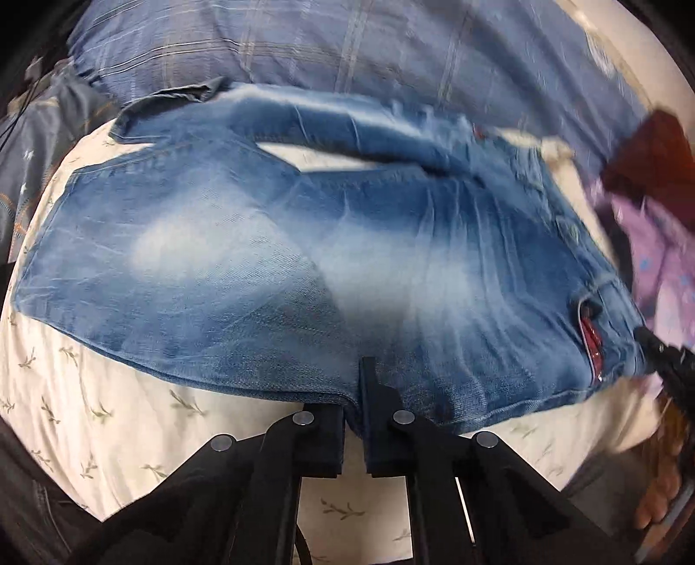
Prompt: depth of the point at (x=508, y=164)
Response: Approximately 285 millimeters.

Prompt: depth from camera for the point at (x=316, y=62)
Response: Approximately 271 millimeters.

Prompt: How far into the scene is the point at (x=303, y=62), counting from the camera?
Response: Approximately 272 millimeters.

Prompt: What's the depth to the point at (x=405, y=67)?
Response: Approximately 263 millimeters.

